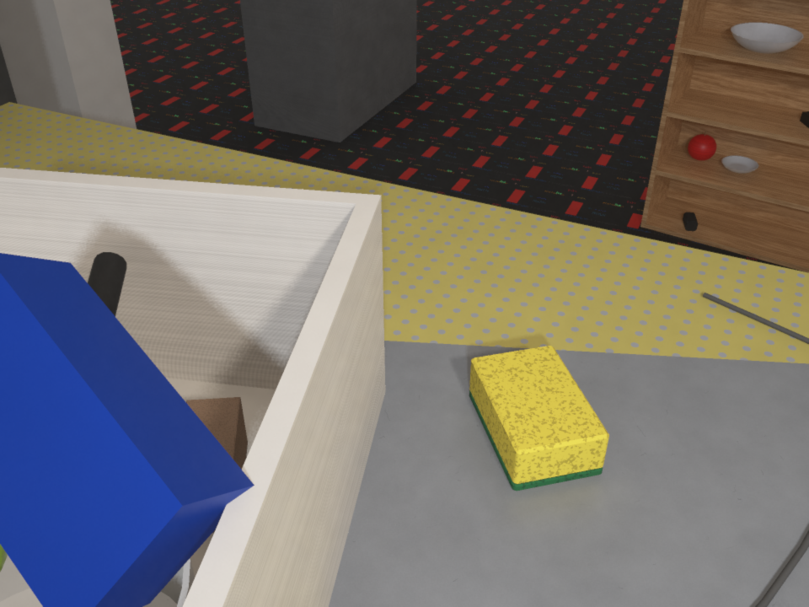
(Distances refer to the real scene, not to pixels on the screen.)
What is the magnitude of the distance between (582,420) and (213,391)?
27.7 cm

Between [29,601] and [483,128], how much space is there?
89.26 inches

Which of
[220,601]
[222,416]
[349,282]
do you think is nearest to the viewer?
[220,601]

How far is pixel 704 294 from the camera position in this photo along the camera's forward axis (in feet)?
2.378

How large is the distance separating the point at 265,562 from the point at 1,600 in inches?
9.18

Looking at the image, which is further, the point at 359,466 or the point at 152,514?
the point at 359,466

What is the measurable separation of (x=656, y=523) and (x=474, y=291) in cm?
28.2

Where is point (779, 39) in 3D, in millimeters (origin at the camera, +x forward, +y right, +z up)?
(1798, 830, 585)

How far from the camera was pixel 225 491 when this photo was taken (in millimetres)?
308

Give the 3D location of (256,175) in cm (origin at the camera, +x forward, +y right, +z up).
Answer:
(92.8, -16.9, 14.6)

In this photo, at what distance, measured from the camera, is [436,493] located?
1.781ft

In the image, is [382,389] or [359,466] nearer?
[359,466]

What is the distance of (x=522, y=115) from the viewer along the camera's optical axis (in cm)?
264.8

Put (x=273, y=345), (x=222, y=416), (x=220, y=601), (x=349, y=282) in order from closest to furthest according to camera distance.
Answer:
(x=220, y=601), (x=349, y=282), (x=222, y=416), (x=273, y=345)

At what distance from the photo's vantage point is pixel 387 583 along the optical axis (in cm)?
48.6

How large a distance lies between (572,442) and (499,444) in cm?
5.4

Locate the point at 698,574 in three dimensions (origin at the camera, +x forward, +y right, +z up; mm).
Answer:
(491, 178, -164)

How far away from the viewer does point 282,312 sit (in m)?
0.579

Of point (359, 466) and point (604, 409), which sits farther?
point (604, 409)

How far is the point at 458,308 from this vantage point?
71.5 cm

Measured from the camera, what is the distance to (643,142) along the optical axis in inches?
97.41

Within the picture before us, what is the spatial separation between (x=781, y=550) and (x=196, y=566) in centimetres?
36.1

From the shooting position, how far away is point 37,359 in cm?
31.0
